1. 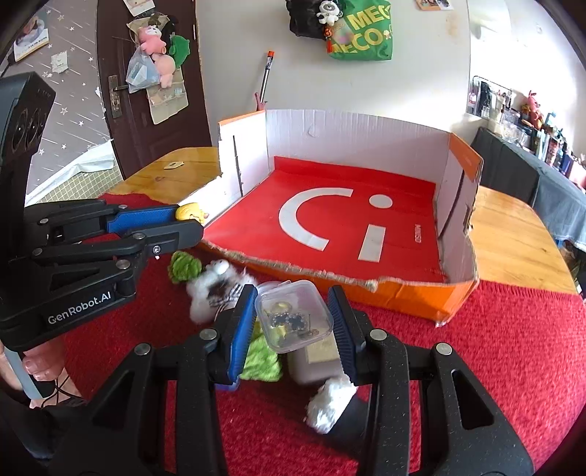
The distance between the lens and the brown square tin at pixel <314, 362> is 12.3 cm.
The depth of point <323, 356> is 12.5 cm.
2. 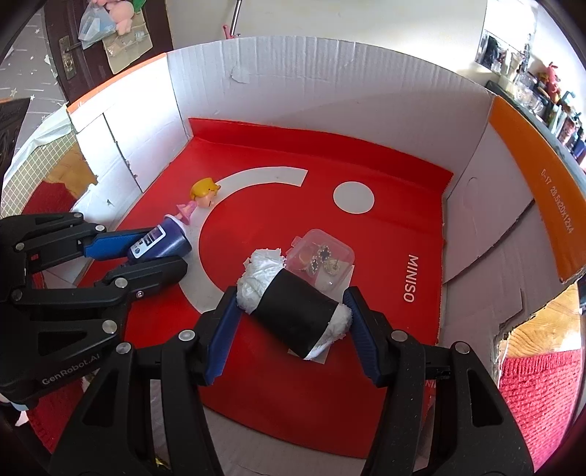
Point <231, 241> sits 15.0 cm from the camera.
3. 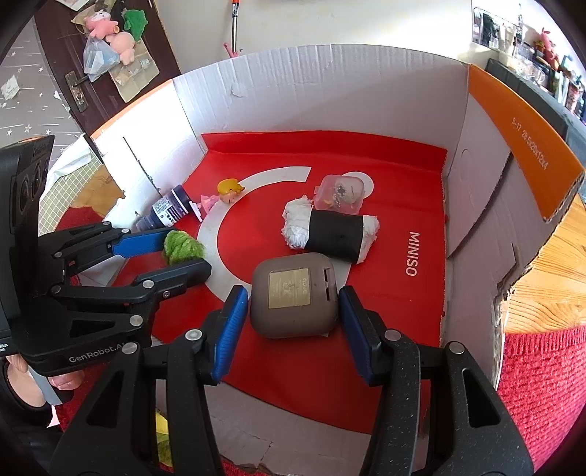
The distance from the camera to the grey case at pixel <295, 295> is 11.1 cm.
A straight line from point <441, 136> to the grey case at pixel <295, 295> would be 16.3 cm long.
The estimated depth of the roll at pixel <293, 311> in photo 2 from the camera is 9.9 cm.
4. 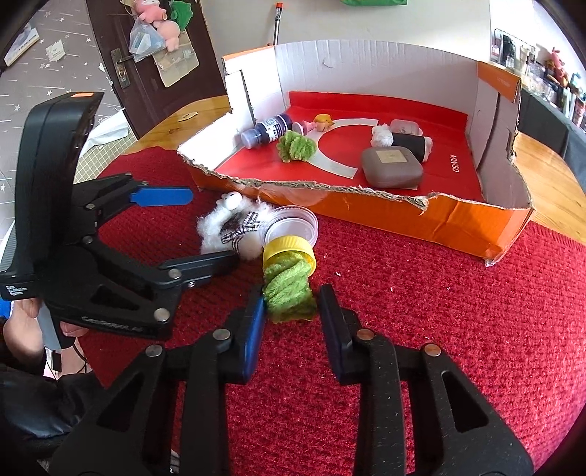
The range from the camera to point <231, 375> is 6.0 cm.
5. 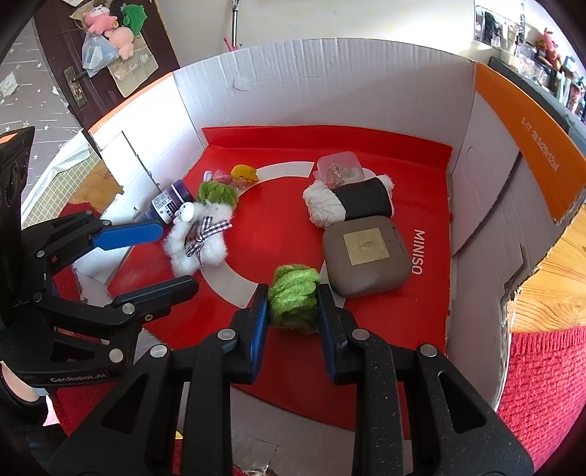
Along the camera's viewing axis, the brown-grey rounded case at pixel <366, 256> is 11.7 cm out.
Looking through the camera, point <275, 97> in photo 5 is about 17.6 cm away.
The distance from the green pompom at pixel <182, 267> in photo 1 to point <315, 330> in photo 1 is 14.0 cm.
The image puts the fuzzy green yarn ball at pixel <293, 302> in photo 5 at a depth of 9.7 cm.
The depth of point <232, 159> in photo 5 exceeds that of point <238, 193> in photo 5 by 4.9 cm.
